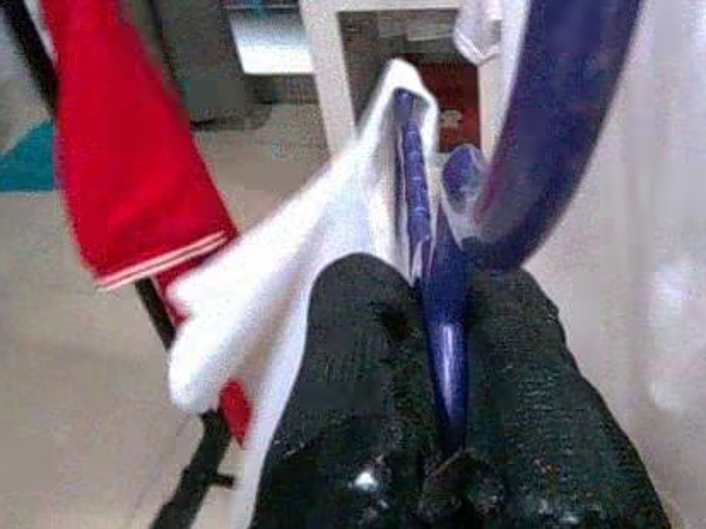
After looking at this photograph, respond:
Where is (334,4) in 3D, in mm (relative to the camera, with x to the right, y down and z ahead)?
(-32, -450, 1168)

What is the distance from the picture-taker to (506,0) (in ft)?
1.95

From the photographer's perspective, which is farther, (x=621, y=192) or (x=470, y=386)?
(x=621, y=192)

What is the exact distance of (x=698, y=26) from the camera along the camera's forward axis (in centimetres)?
46.0

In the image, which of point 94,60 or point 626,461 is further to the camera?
point 94,60

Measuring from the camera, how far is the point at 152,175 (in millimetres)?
482

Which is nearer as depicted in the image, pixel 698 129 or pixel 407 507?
pixel 407 507

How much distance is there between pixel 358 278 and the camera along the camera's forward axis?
0.08 metres

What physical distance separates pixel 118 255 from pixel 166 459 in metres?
0.62

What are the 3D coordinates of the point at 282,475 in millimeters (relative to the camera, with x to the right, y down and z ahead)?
(-6, 18, 61)

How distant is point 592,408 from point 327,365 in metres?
0.03

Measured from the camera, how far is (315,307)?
0.08 meters

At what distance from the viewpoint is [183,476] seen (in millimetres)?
980

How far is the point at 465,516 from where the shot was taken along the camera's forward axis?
62 millimetres

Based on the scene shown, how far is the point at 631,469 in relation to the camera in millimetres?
60

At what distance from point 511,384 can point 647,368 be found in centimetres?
68.4

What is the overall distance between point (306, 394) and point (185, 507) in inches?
37.91
